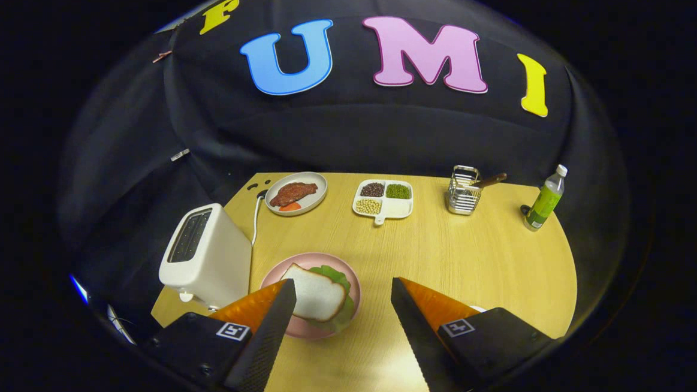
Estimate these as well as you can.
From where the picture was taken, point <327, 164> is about 70 cm away.
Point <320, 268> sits 36 cm from the camera.
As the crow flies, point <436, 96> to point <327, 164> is 45 cm.
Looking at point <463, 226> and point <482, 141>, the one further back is point <482, 141>.
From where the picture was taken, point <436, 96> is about 45 cm away.
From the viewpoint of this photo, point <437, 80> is 41 cm away.
